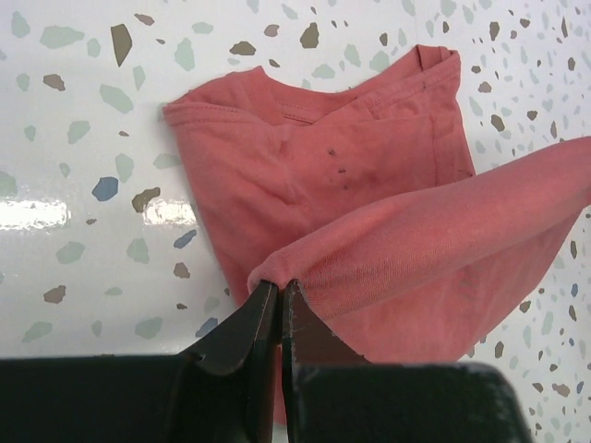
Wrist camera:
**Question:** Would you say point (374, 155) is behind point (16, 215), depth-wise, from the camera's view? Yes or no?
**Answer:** Yes

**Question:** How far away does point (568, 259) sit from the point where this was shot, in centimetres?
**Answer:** The depth is 39.8 cm.

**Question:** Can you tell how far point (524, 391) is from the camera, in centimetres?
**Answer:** About 34.8 cm from the camera.

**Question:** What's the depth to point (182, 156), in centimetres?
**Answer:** About 22.3 cm from the camera.

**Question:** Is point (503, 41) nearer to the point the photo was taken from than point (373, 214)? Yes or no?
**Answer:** No

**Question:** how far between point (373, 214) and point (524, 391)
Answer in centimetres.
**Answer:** About 31.0 cm.

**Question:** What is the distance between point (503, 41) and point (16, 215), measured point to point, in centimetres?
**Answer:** 45.9 cm

